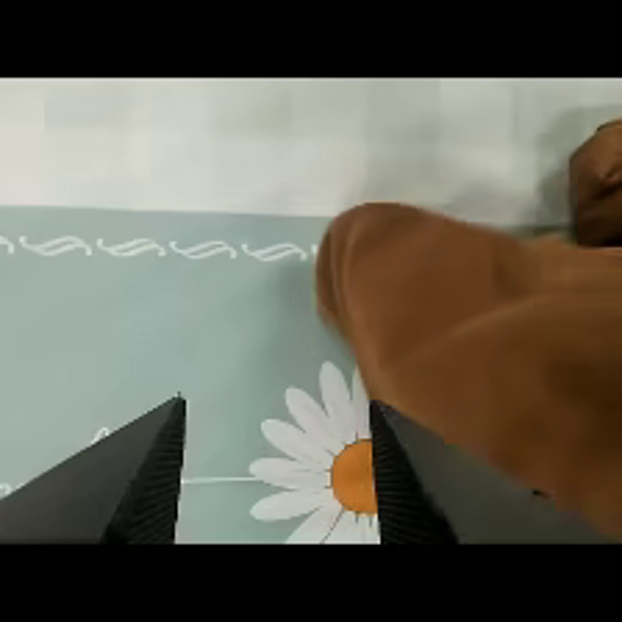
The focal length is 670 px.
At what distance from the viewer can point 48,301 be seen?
1.032 feet

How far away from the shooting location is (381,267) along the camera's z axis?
30.5cm

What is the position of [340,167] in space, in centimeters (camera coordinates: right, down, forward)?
(2.5, -7.8, 33.8)

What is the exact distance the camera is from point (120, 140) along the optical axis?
321 mm

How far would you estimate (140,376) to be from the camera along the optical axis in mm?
321

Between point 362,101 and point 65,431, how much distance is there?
0.219 metres

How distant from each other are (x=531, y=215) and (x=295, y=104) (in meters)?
0.137

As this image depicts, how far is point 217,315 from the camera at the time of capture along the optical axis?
12.89 inches

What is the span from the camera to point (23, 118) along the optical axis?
0.314 metres

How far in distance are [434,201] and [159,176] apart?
0.140 metres

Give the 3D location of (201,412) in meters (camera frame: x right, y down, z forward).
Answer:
(-0.043, 0.044, 0.325)

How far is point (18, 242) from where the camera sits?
1.025ft

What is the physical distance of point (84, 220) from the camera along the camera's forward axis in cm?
31.8

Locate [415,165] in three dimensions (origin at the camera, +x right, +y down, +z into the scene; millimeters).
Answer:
(64, -81, 344)

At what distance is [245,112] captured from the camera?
330 millimetres

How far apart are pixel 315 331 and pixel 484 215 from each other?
0.109m

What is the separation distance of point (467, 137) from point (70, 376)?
233mm

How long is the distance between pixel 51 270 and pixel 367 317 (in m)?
0.150
